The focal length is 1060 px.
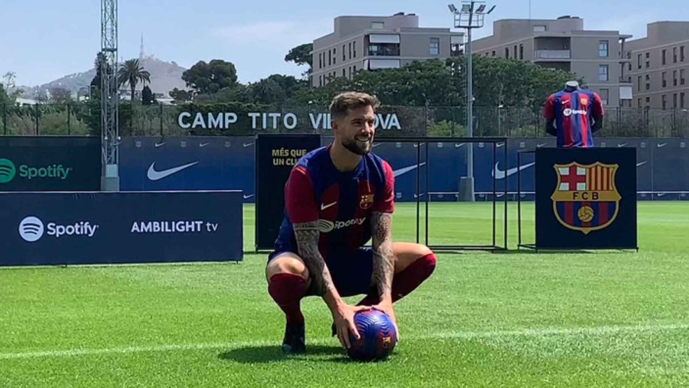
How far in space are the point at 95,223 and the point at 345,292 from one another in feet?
25.1

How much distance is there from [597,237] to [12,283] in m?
9.11

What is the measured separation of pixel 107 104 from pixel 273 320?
38.0 m

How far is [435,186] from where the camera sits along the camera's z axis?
54.1 meters

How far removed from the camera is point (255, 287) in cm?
1145

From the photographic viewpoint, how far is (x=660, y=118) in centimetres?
5725

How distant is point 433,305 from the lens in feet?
31.8

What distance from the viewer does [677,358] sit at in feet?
22.1

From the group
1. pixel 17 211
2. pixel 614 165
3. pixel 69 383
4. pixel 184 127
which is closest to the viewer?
pixel 69 383

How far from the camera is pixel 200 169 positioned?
52.4 meters

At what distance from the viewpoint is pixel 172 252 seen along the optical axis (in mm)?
14445

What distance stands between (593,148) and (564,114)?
3.60 feet

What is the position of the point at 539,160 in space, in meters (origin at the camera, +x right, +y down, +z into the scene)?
(3.11, -0.53, 16.83)

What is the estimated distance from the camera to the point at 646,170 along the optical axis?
56656 millimetres

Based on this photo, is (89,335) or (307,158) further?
(89,335)

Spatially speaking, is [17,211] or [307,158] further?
[17,211]

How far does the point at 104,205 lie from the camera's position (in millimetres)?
14148

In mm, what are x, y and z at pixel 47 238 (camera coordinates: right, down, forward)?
(-3926, 591, 13992)

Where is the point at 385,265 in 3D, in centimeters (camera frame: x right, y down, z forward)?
(26, 46, 677)

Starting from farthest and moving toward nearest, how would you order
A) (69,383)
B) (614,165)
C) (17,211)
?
(614,165) > (17,211) > (69,383)

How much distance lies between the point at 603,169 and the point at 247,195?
3507cm

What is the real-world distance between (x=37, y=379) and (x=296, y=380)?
151 centimetres
